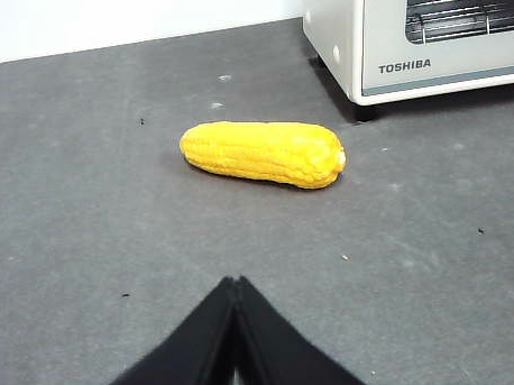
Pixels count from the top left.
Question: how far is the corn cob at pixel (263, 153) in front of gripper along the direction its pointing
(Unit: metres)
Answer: 0.241

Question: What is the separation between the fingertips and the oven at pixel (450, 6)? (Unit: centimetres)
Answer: 34.2

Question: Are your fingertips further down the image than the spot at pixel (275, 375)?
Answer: no

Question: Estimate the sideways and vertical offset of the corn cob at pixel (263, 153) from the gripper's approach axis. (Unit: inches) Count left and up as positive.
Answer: (-0.8, -1.2)

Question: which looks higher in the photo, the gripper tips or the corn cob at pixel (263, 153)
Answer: the corn cob at pixel (263, 153)

